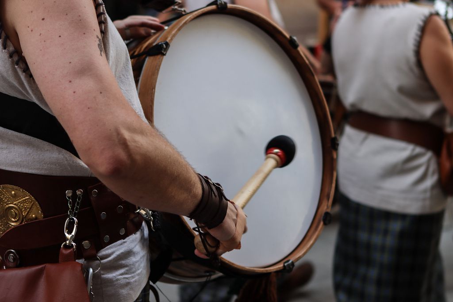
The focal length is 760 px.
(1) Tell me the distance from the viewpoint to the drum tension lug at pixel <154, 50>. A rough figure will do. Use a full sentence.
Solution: From the look of it, the drum tension lug at pixel <154, 50> is 1.4 m from the camera.
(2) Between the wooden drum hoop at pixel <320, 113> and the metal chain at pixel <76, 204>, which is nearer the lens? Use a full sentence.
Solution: Between the wooden drum hoop at pixel <320, 113> and the metal chain at pixel <76, 204>, the nearer to the camera turns out to be the metal chain.
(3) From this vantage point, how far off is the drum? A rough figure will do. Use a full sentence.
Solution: From where the picture was taken, the drum is about 1.5 m away.
